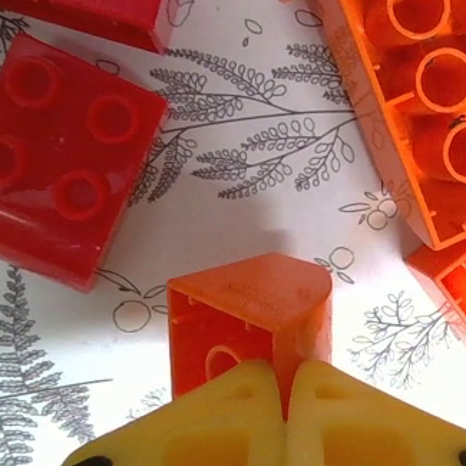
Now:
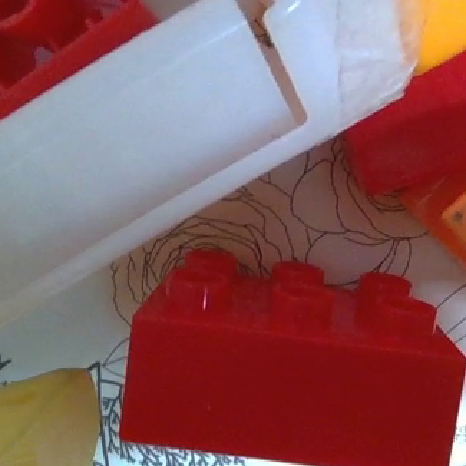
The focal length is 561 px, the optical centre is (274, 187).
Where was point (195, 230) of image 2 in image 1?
out of view
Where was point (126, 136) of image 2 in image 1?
out of view
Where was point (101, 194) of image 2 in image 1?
out of view
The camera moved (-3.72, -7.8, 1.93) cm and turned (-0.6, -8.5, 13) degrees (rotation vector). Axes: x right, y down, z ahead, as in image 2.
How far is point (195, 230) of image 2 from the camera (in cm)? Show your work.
In image 1: out of view, so can't triangulate
Depth ≈ 10.9 cm
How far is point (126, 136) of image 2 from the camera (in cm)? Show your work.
In image 1: out of view, so can't triangulate
Depth ≈ 7.0 cm
